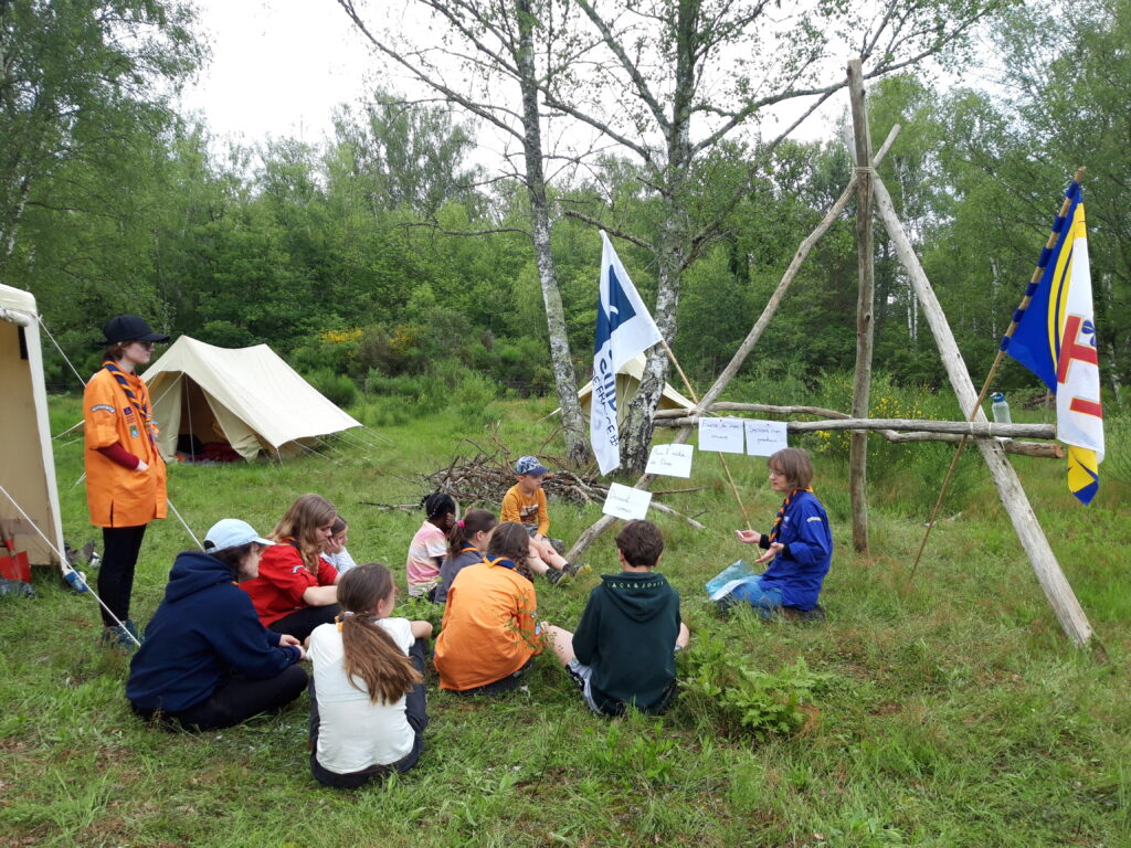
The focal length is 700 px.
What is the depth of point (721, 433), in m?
4.824
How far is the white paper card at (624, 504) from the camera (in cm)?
472.3
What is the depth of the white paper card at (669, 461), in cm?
475.8
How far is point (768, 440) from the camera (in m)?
4.684
